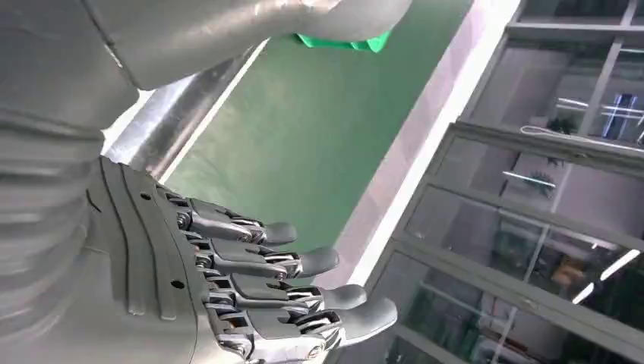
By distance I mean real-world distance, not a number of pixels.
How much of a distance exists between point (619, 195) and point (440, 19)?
7.429ft

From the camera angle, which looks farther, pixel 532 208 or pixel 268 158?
pixel 532 208

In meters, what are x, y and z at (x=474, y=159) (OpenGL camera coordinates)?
(1.232, 0.198, -2.670)

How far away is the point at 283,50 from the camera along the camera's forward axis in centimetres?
43.9

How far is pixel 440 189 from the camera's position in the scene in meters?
2.684

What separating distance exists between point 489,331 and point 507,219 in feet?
2.628

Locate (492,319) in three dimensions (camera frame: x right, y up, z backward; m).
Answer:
(1.124, -0.903, -2.164)

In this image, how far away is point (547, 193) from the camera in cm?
235.6

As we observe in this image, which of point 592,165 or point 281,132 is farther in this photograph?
point 592,165

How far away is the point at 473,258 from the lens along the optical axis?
2389mm

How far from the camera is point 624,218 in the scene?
2.109m

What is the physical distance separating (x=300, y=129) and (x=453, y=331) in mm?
2239

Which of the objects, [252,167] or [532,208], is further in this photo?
[532,208]

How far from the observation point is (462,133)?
275.8 centimetres

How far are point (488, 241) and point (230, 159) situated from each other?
7.974ft

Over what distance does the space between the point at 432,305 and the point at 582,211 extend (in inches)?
47.41

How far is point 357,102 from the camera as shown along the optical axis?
1.945 feet

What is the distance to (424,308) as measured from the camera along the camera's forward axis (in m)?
2.349

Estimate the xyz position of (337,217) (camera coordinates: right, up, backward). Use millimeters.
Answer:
(28, -64, -631)

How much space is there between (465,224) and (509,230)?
11.94 inches

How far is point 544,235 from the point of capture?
226.1cm
